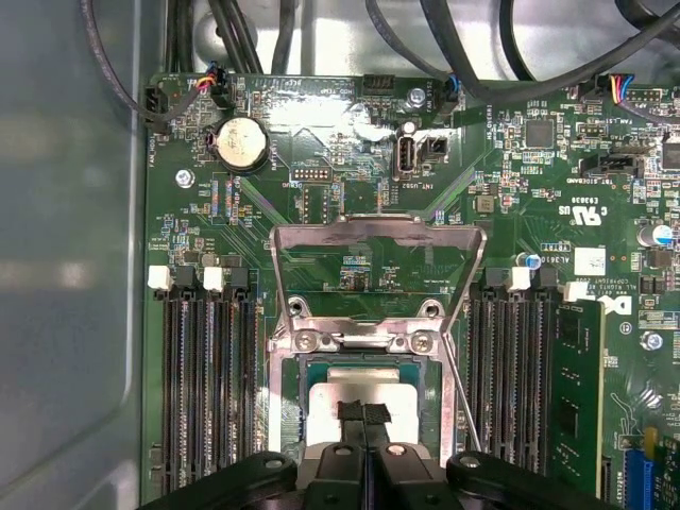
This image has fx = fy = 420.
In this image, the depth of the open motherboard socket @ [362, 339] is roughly 0.168 m.
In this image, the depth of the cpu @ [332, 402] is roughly 0.164 m.
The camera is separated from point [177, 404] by 0.172 m.
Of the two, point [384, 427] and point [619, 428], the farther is point [619, 428].
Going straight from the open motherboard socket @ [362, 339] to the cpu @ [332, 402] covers 0.027 m.
